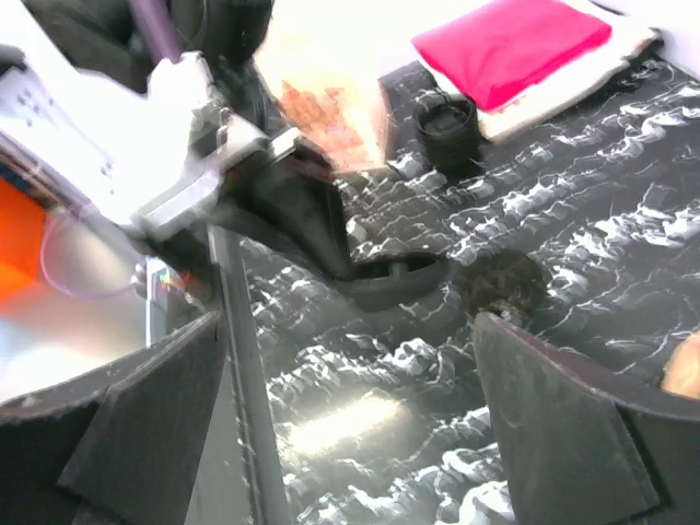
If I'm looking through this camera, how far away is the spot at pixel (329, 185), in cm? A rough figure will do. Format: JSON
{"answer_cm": 30}
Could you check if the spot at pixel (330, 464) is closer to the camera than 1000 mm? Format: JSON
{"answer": true}
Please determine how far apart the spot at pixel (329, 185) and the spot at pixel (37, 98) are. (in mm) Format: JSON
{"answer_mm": 360}
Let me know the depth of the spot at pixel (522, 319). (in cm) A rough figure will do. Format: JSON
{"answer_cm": 49}
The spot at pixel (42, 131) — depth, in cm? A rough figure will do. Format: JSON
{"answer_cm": 45}
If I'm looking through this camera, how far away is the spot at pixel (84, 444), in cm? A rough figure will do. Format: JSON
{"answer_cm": 7}
